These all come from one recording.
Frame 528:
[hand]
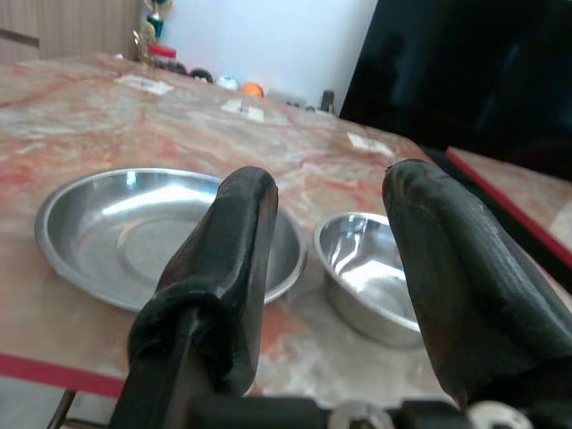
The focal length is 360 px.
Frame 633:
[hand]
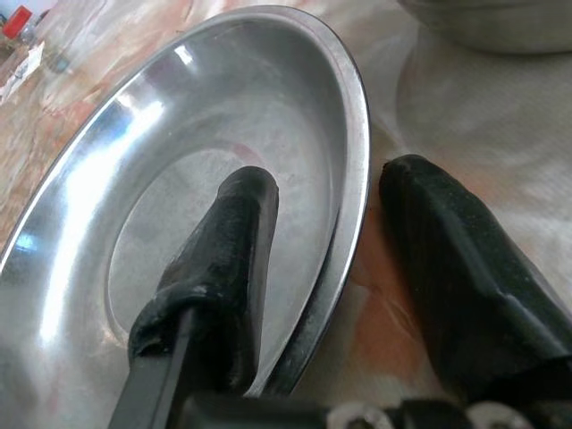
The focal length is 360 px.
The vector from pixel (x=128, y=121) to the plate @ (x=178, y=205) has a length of 6.8 cm.
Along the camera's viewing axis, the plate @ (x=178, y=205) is 16.5 cm out.
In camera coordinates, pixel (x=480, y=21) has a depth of 9.2 cm.
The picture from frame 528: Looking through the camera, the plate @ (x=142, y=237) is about 26.7 cm away.
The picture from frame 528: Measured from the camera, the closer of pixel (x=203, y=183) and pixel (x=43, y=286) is pixel (x=43, y=286).
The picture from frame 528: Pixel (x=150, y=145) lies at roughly 46.5 cm from the camera.
